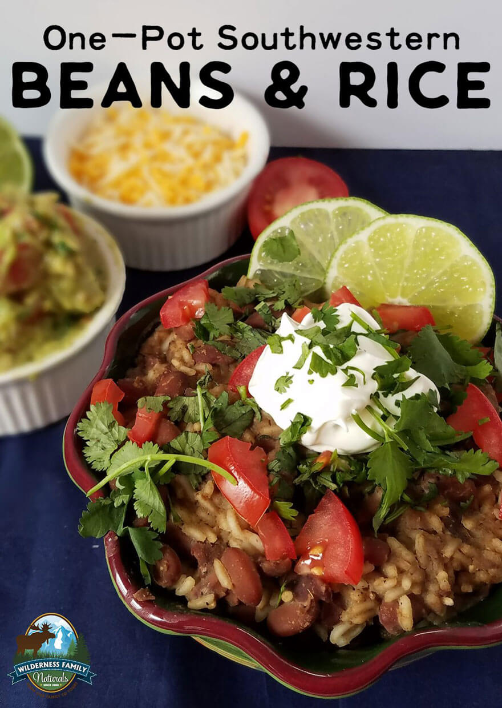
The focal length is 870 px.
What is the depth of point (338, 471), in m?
0.24
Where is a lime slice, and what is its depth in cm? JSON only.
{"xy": [418, 271], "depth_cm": 28.3}
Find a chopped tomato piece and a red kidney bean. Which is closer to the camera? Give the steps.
Chopped tomato piece: pixel (289, 189), depth ≈ 37.0 cm
Red kidney bean: pixel (242, 575), depth ≈ 23.4 cm
Comparison: 23.4 < 37.0
Closer: red kidney bean
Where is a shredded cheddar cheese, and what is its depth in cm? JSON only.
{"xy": [155, 156], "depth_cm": 31.5}
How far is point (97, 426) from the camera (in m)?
0.26
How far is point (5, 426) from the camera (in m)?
0.32
